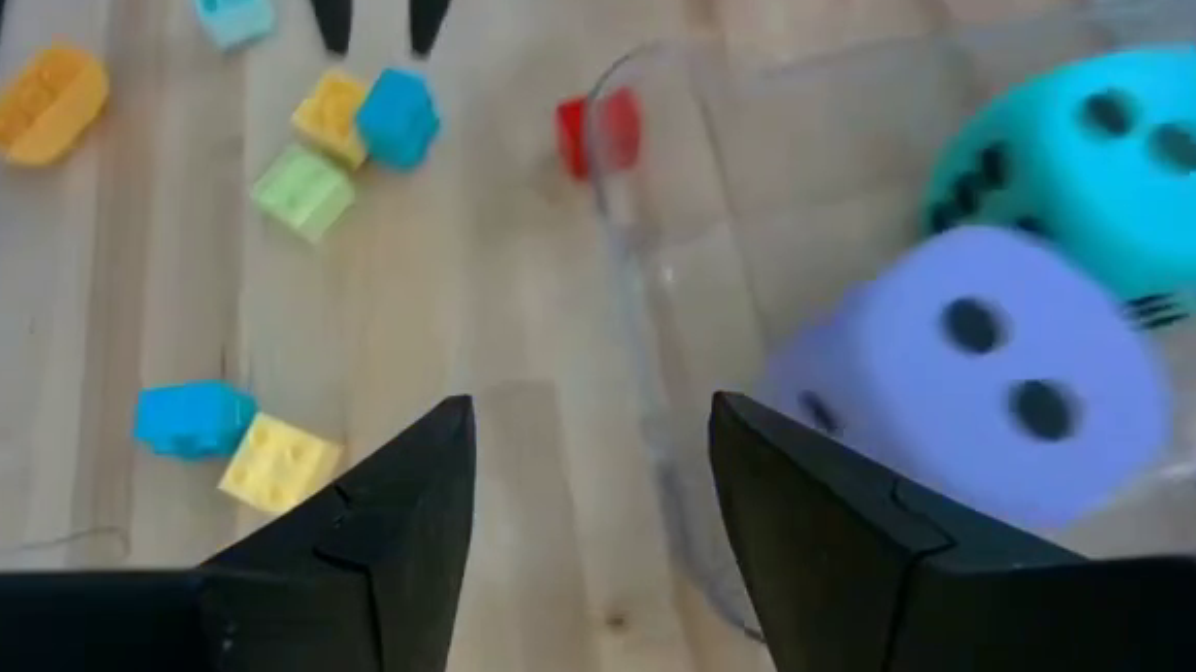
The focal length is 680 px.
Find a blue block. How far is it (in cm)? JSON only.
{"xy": [190, 415], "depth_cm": 25.0}
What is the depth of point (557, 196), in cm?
30.5
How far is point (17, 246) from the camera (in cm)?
31.7
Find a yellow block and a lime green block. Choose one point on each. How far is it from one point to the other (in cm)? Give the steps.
Yellow block: pixel (283, 466), depth ≈ 25.1 cm
Lime green block: pixel (302, 188), depth ≈ 29.3 cm
Offset across the image ≈ 11.3 cm
Depth offset = 29.3 - 25.1 = 4.2 cm
Straight-line distance = √(offset across the image² + depth offset²) = √(11.3² + 4.2²) = 12.1 cm
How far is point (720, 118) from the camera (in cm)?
31.3
